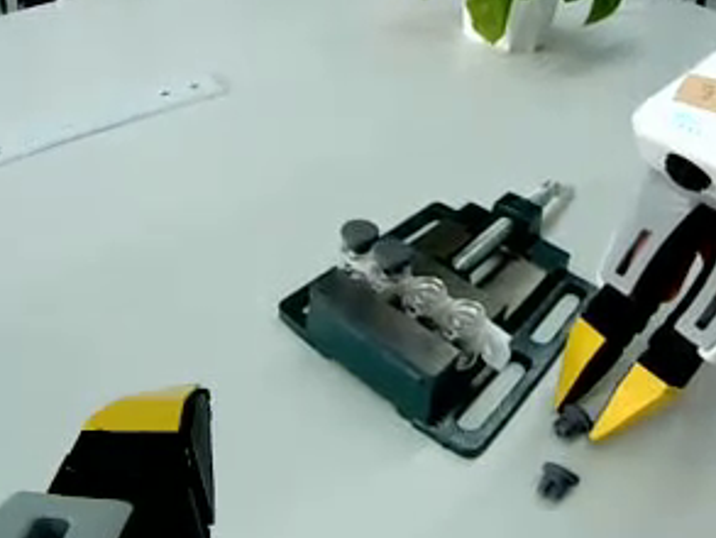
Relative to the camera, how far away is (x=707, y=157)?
0.150 metres

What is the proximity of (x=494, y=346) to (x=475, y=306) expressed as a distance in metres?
0.021

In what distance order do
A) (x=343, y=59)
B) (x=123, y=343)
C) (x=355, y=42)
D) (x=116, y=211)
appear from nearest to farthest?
(x=123, y=343) < (x=116, y=211) < (x=343, y=59) < (x=355, y=42)

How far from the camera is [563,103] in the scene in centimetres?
53.4

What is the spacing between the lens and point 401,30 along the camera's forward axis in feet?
2.300

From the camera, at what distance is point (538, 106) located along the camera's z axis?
0.525 metres

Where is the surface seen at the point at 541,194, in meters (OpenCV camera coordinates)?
(0.122, -0.049, 0.330)

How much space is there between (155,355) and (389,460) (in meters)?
0.135

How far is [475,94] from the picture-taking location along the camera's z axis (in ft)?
1.758

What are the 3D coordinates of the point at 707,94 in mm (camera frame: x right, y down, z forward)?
(129, -62, 152)

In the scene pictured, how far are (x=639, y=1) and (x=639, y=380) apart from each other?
4.516 ft

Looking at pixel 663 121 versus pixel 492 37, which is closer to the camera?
pixel 663 121

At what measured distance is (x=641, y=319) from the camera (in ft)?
0.744

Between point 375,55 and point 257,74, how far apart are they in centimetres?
15.7

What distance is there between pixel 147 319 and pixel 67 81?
40.7 cm

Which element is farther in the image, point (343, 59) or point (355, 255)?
point (343, 59)

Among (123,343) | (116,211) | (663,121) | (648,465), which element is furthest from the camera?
(116,211)

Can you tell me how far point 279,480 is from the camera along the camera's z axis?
220 mm

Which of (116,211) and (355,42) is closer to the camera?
(116,211)

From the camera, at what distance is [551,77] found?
601 millimetres

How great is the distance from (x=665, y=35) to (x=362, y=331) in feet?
3.393

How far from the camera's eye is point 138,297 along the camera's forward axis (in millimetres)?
297

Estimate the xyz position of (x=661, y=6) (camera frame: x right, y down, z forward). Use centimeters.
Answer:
(83.5, -72.9, 113.5)
